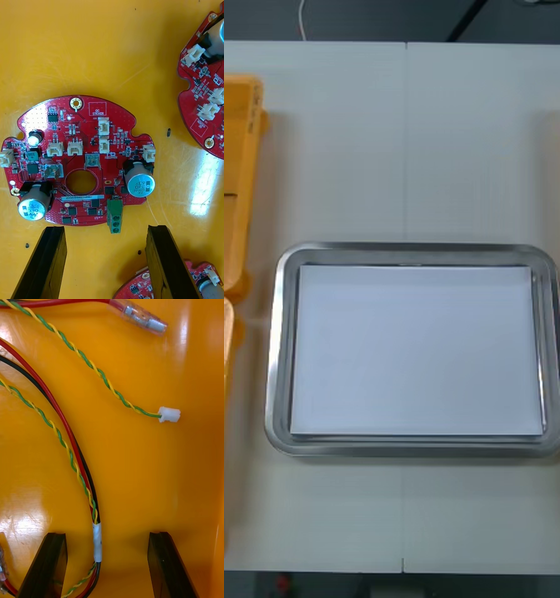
Query: Give me the range from the camera to the bin floor at [154, 477]. (Unit: cm) Leave out the unit.
Result: 9.0
Query: what is distance of pixel [113, 452] to the camera
(Unit: cm) Leave out the unit.
Result: 8.7
Query: How far does the bin floor at [154, 477] sit from pixel [61, 565], in cm? Leave out the unit.
Result: 6.1
Query: Would pixel [89, 362] be more than 10 cm from the camera in this shot? Write 1 for yes and 0 for no.
Result: 0
Query: Tell me how far into the scene pixel [84, 531] sits, measured from the camera. (Unit: cm) Leave out the unit.
Result: 9.9
Query: If I'm looking through this camera, how far away is pixel [7, 462], in cm? Leave out the unit.
Result: 8.8
Query: pixel [200, 335] further than 10 cm from cam
Write 1 for yes and 0 for no.
Result: 0
Query: Camera-to-pixel [76, 348] range, in cm? Leave out the unit.
Result: 7.2
